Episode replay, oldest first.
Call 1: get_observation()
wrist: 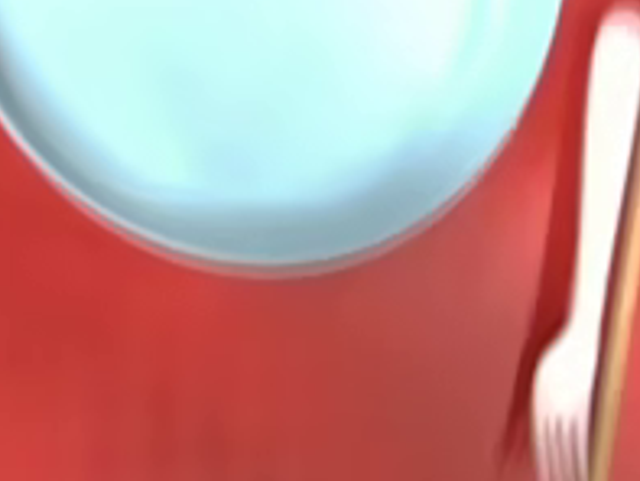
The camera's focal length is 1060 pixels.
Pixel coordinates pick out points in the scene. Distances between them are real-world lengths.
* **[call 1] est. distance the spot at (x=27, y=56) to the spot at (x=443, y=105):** 12.6cm
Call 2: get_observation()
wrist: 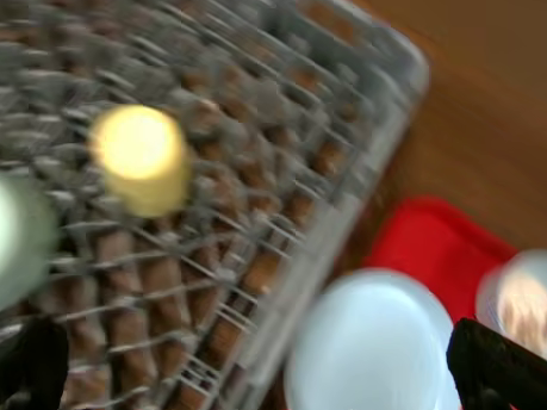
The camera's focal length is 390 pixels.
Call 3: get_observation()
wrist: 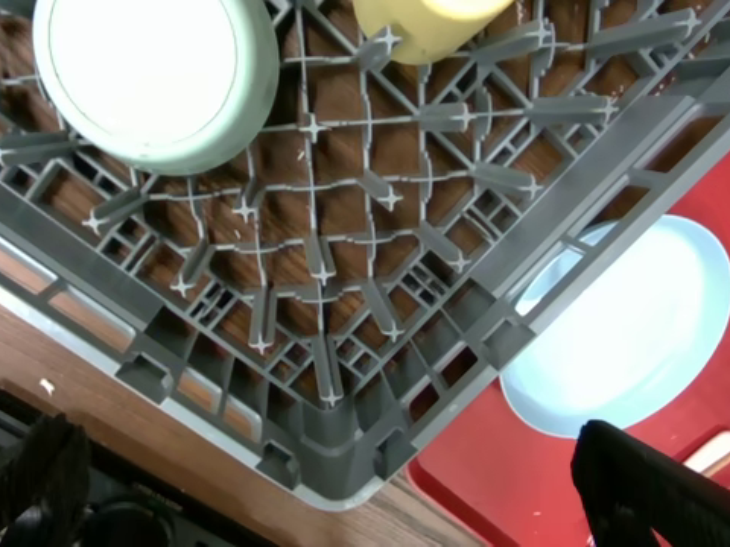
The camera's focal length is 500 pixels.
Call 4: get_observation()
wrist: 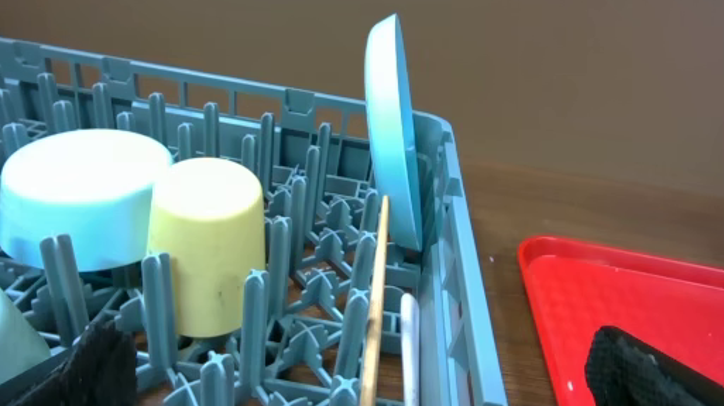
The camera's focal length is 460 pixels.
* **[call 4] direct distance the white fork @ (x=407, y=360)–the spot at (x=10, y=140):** 38.3cm
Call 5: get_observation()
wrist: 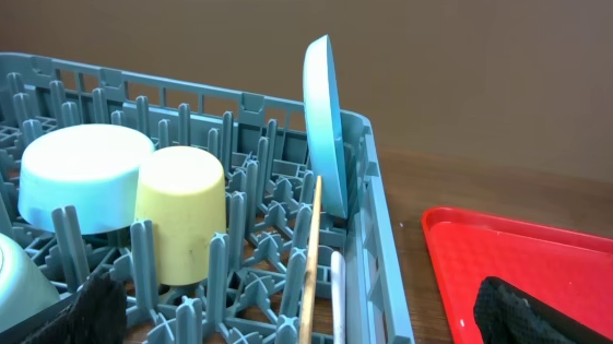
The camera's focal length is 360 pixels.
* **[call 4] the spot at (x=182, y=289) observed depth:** 24.8cm
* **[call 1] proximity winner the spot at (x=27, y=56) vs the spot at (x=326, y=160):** the spot at (x=27, y=56)
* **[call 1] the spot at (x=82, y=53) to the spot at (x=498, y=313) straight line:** 15.9cm
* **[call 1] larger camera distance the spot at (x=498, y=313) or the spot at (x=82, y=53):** the spot at (x=498, y=313)
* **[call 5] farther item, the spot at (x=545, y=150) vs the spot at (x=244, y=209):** the spot at (x=545, y=150)
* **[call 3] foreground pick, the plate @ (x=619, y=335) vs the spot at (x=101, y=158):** the spot at (x=101, y=158)
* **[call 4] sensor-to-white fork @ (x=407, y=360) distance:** 28.5cm
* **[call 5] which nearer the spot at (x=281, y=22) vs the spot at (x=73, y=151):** the spot at (x=73, y=151)
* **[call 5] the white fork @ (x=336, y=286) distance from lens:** 29.5cm
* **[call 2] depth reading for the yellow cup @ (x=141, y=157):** 27.1cm
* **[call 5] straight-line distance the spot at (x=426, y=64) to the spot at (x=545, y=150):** 27.1cm
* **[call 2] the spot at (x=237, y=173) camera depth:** 40.1cm
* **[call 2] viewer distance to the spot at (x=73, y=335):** 33.1cm
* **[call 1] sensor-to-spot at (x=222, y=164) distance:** 29.6cm
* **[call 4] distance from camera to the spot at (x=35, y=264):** 26.8cm
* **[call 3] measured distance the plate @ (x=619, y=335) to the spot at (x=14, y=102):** 45.6cm
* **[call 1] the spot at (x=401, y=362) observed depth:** 33.3cm
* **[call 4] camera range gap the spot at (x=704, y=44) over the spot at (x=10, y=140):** 13.9cm
